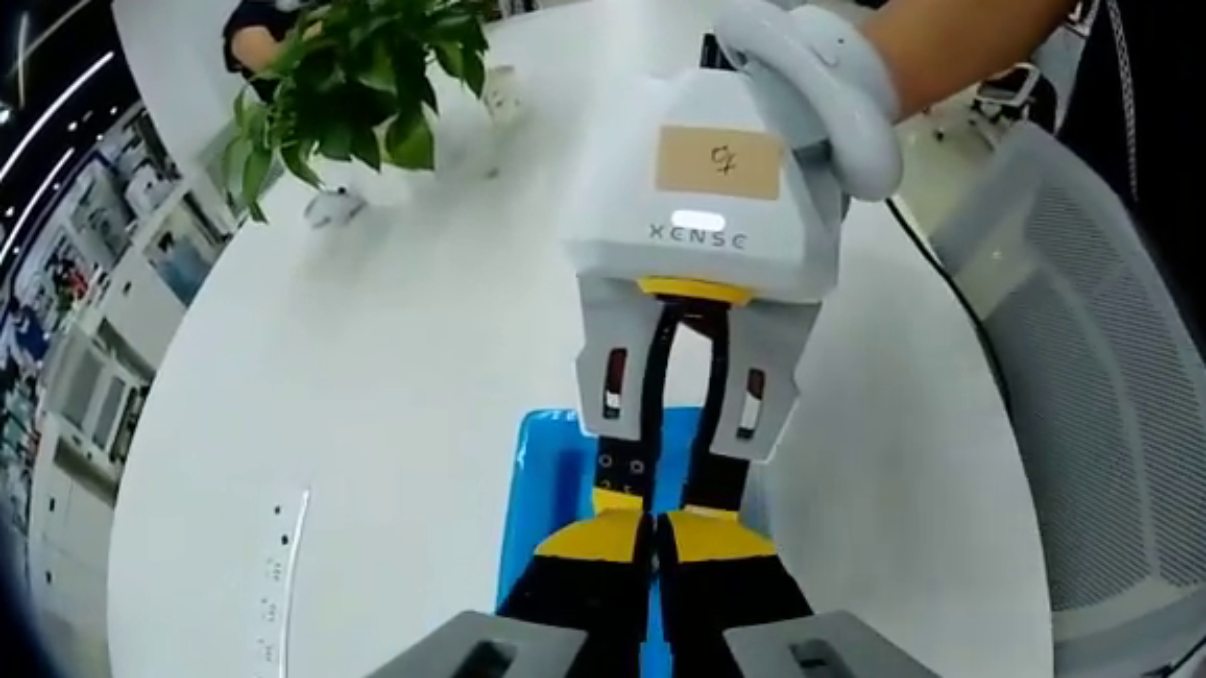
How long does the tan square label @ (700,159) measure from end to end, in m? I'd say 0.026 m.
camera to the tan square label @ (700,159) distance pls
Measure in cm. 8.7 cm.
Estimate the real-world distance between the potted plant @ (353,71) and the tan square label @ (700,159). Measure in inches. Just about 16.7 in.
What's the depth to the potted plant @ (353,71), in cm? Close to 30.7 cm.
